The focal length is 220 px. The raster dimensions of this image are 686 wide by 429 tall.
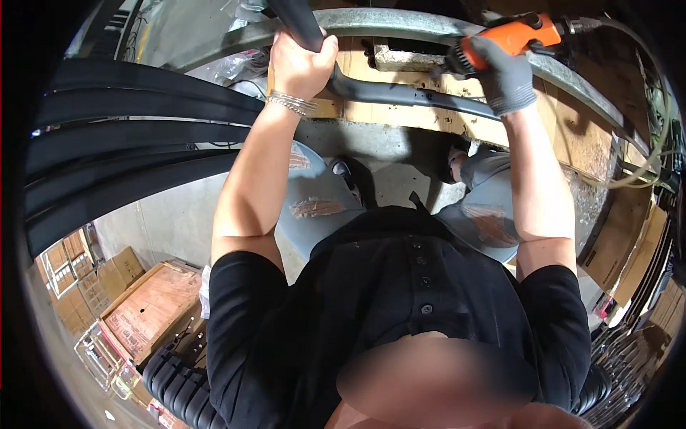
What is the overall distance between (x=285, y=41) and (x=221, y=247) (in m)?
0.23

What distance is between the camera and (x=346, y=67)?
38.7 centimetres

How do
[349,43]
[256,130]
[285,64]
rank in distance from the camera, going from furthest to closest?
[349,43], [256,130], [285,64]

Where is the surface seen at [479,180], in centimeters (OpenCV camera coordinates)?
(22.8, -7.3, 37.3)

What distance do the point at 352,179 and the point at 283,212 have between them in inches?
13.38

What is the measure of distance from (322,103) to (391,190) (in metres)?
0.40

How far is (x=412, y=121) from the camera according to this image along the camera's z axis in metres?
0.41

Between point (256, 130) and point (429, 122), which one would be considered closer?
point (256, 130)

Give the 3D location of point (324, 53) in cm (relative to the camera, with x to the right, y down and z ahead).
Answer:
(-3.9, -18.2, 19.3)

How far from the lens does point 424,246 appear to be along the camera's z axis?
0.708 feet

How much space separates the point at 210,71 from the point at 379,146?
771mm

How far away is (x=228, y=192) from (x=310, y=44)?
7.41 inches

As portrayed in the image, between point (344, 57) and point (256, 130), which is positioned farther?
point (344, 57)

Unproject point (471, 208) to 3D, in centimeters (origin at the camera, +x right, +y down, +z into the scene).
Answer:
(20.3, -1.9, 36.8)

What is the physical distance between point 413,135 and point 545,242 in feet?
1.81

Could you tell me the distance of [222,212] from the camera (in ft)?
0.72

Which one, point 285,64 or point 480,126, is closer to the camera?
point 285,64

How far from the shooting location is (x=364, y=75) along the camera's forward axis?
388 mm

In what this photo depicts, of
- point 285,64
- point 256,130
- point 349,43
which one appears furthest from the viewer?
point 349,43

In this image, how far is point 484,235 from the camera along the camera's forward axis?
1.097ft

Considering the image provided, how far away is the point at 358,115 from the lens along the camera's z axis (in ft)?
1.38

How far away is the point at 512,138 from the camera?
214mm

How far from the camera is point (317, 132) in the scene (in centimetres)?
70.2
